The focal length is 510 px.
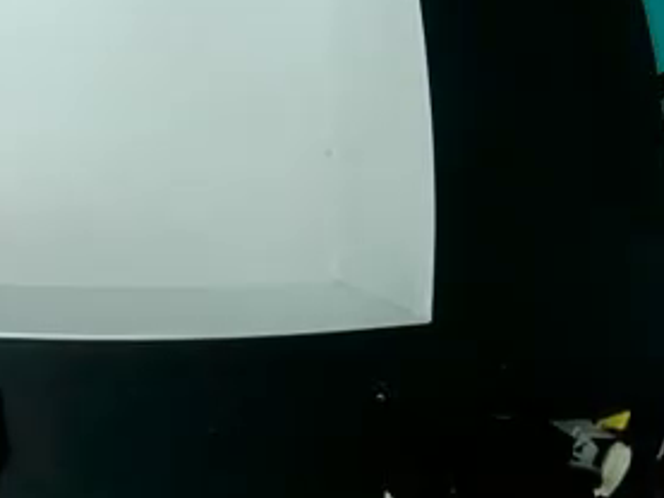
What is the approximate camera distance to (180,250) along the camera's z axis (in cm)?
33.2

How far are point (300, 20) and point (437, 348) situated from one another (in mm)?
268

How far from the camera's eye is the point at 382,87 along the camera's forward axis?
0.886ft

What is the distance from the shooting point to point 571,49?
0.423 m

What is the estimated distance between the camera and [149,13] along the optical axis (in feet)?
1.023

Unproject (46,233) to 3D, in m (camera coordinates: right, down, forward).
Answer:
(-0.191, -0.009, 0.304)

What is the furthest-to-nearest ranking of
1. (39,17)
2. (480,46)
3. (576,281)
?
(576,281) → (480,46) → (39,17)

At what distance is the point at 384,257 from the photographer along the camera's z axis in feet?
0.912

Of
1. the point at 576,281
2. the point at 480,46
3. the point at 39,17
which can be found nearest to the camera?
the point at 39,17

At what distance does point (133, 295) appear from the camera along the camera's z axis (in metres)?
0.296

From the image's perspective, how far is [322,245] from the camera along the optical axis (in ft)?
1.182

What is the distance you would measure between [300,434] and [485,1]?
0.383 meters

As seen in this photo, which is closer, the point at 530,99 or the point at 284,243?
the point at 284,243

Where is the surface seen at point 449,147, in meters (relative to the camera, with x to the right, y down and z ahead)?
(0.094, -0.076, 0.385)

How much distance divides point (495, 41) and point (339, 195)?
0.651ft

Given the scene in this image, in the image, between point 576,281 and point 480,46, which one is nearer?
point 480,46

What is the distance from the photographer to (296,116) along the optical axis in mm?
348

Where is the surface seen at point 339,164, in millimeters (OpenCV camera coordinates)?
(6, -59, 357)

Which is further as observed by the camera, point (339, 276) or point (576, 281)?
point (576, 281)

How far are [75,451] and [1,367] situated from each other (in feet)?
0.276

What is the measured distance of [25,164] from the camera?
0.968 ft

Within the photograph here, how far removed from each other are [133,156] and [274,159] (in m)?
0.097

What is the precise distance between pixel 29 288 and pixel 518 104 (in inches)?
16.15
